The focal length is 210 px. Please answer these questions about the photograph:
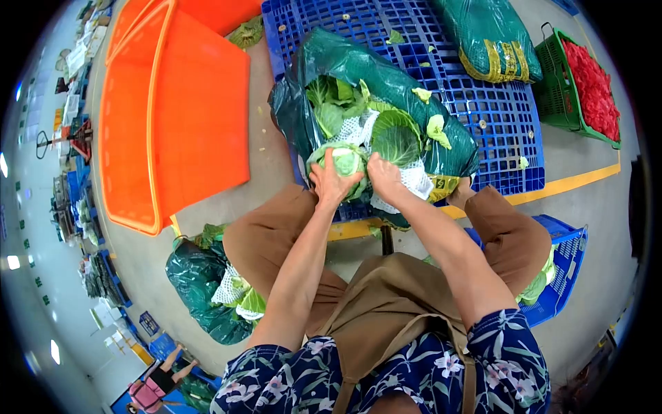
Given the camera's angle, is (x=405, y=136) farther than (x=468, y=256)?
Yes

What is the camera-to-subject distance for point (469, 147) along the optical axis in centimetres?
50.3

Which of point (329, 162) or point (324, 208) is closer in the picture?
point (324, 208)

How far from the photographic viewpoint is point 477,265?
0.229m

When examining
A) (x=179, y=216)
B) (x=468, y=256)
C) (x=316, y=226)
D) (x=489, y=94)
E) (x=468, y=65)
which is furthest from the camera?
(x=179, y=216)

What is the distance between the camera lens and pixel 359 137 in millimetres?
602

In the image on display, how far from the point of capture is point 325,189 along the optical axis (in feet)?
1.513

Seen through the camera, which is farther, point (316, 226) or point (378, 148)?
point (378, 148)

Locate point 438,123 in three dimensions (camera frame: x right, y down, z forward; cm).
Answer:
(33.5, -24.7, 50.6)

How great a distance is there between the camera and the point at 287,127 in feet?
2.059

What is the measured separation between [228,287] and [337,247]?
53.8 centimetres

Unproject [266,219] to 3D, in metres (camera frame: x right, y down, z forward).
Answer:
(-0.118, 0.020, 0.437)

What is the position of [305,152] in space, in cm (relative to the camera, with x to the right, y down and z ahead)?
(-5.2, -17.8, 64.3)

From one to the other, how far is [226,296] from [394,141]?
29.50 inches

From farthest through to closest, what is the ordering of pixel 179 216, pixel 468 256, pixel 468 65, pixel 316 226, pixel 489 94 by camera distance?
pixel 179 216 > pixel 489 94 > pixel 468 65 > pixel 316 226 > pixel 468 256

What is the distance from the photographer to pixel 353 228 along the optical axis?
964mm

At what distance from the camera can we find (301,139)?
2.070 ft

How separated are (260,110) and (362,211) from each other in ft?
2.210

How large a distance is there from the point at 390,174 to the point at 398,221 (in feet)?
0.625

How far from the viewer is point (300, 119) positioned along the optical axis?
23.78 inches

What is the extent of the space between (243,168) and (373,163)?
0.668 metres

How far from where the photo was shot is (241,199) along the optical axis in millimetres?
1066

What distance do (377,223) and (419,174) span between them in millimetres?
457
